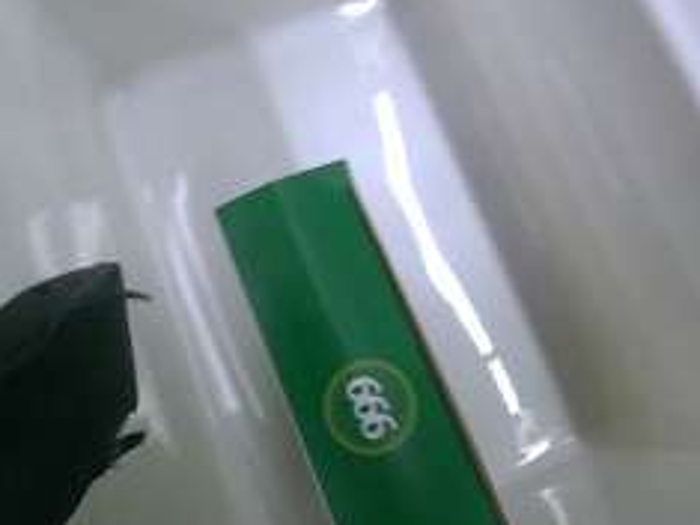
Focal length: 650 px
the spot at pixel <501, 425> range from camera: 25 centimeters
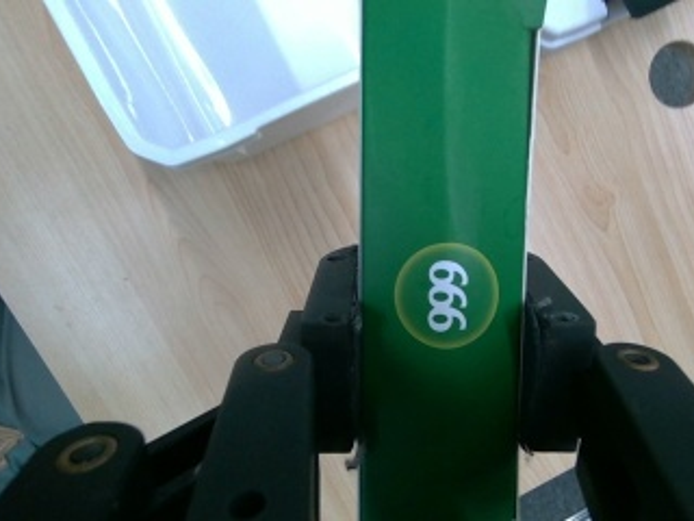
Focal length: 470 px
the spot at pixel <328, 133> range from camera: 34 centimeters
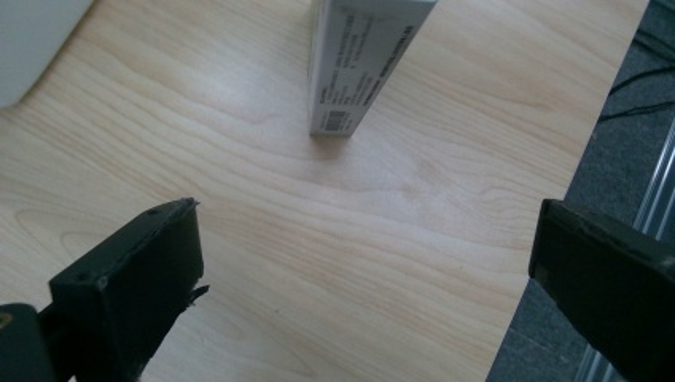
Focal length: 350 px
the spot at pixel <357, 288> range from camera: 22 centimeters
